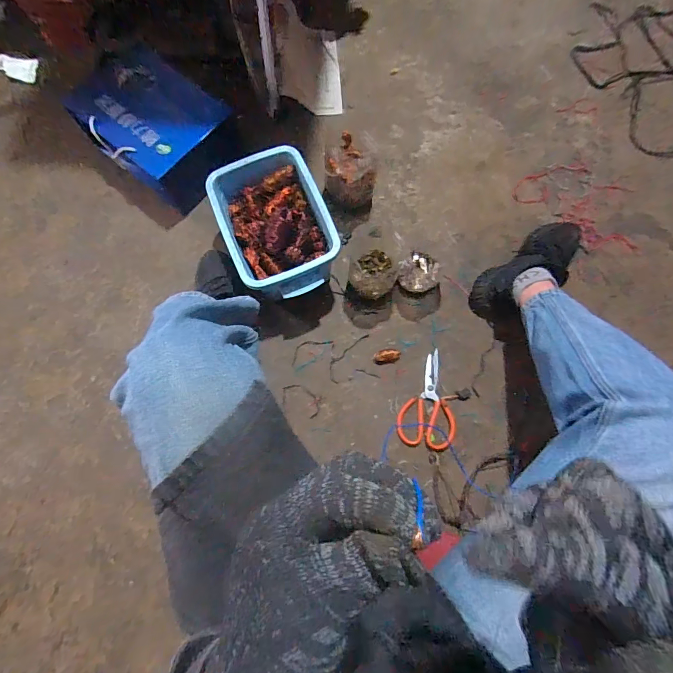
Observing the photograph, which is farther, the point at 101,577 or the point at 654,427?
the point at 101,577

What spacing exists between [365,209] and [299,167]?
0.684 ft

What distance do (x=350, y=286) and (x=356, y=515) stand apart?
0.706 m

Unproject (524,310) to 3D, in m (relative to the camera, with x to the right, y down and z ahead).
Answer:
(0.340, -0.047, 0.711)

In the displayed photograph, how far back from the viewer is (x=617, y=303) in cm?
88.8

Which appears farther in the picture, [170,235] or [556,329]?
[170,235]

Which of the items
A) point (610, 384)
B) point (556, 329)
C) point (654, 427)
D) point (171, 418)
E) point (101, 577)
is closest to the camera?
point (171, 418)

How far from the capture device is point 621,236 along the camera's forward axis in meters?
0.885

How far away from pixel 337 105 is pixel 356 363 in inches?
24.94

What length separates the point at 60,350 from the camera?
84.2 centimetres

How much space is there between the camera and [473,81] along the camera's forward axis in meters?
0.981

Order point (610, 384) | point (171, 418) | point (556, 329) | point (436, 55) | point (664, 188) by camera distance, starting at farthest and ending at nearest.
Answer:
point (436, 55), point (664, 188), point (556, 329), point (610, 384), point (171, 418)

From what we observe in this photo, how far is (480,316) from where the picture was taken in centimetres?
83.5

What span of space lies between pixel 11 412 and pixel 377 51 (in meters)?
1.189

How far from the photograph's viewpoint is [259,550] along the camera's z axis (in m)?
0.179

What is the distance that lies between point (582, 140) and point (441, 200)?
0.349m

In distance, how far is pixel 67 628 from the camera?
704 mm

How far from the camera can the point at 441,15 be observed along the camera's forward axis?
102.9 cm

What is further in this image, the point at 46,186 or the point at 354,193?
the point at 46,186

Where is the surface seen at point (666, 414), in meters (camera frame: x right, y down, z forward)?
(0.363, 0.086, 0.433)

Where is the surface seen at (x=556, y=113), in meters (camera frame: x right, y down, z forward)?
(0.535, -0.541, 0.954)

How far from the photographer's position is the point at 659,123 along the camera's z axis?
0.907 metres

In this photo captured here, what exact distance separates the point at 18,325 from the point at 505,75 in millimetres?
1324
